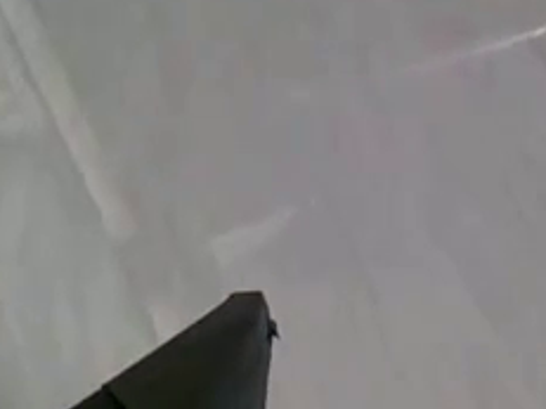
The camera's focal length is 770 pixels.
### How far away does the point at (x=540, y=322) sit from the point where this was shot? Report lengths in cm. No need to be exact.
22

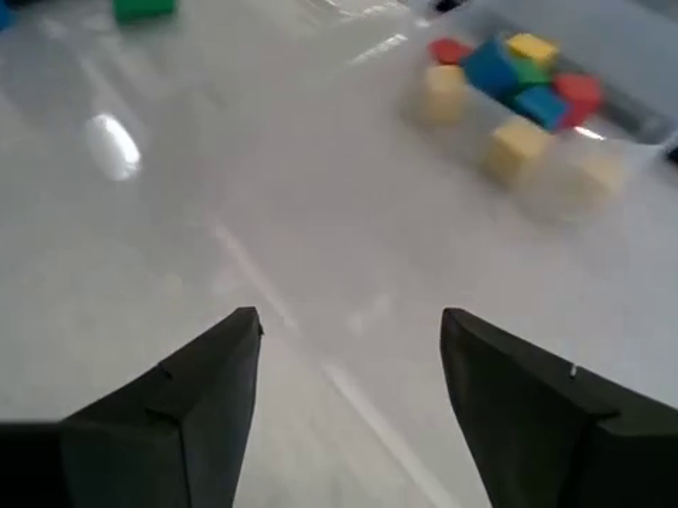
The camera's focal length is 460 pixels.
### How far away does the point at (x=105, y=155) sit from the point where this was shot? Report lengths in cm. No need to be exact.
34

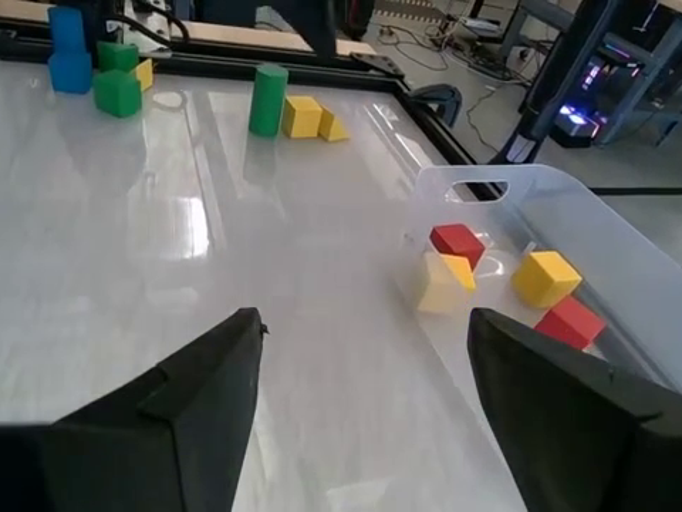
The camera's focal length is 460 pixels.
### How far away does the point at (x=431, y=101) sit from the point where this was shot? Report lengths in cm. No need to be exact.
59

